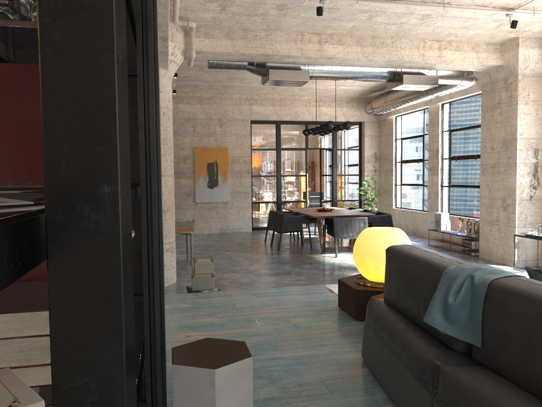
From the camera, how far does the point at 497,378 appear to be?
158 centimetres

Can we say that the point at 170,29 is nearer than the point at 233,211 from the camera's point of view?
Yes

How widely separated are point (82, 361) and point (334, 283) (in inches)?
260

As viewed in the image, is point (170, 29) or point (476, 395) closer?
point (476, 395)

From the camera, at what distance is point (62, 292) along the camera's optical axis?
10.3 inches

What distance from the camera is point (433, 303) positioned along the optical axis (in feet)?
6.22

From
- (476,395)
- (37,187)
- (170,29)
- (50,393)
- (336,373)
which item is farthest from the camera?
(170,29)

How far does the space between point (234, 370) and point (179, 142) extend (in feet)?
37.0

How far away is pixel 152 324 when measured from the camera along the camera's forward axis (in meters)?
1.26

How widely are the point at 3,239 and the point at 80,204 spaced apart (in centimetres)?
5

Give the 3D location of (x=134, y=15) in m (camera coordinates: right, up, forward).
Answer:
(-0.39, 0.53, 1.33)

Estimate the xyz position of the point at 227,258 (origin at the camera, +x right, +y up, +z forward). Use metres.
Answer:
(-0.82, -1.04, 8.81)

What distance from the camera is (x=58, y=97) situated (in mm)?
256

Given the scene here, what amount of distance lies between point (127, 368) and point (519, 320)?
1.55 meters

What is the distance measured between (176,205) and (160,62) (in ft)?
22.9

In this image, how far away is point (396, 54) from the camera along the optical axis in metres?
7.31

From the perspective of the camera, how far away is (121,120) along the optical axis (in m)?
0.28

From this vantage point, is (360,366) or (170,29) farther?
(170,29)

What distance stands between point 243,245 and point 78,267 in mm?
10370

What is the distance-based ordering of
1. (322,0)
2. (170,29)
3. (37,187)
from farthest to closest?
(170,29), (322,0), (37,187)

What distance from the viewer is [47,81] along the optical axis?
255 millimetres

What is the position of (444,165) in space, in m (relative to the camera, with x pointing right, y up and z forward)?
(3.97, 0.86, 10.72)

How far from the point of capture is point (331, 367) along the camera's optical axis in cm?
263
